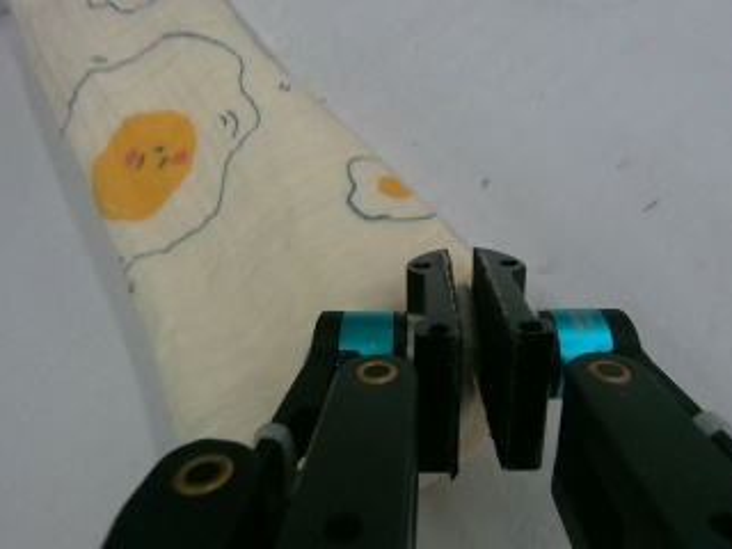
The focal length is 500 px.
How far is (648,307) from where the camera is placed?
10.8 centimetres

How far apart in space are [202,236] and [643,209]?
0.115 meters

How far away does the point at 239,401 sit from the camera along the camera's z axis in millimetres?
105

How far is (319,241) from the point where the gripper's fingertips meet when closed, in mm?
34

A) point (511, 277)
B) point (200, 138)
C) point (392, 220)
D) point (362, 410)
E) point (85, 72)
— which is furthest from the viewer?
point (85, 72)

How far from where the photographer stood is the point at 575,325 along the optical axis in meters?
0.077

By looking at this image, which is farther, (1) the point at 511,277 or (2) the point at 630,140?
(2) the point at 630,140

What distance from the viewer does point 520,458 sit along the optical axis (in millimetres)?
76

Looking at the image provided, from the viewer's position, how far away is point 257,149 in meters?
0.150

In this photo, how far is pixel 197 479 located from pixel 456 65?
0.469 ft

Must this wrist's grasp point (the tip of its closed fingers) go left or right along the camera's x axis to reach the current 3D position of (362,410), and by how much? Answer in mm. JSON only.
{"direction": "left", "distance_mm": 19}

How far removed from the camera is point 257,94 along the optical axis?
168 mm

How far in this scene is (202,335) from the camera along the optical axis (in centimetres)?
11.9

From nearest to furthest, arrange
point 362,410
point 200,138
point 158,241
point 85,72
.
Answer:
1. point 362,410
2. point 158,241
3. point 200,138
4. point 85,72

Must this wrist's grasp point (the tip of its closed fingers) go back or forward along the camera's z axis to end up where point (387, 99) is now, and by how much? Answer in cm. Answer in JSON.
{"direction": "forward", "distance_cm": 4.8}

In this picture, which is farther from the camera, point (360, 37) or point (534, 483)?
point (360, 37)

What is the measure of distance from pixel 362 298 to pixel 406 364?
40 millimetres

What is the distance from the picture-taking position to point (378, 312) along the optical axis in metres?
0.088

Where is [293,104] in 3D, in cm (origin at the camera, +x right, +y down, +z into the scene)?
(-2.3, -5.5, 16.2)

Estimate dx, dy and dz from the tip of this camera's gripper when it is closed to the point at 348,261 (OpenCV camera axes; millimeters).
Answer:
(-22, -9, 2)

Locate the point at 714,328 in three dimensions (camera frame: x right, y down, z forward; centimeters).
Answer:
(7.6, 1.2, 10.2)

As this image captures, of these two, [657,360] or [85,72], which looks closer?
[657,360]

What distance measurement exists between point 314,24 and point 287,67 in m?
0.023

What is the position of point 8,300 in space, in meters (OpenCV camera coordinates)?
(-0.114, 0.008, 0.168)

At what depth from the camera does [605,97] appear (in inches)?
5.34

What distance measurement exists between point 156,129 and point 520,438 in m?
0.157

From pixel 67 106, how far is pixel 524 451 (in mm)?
206
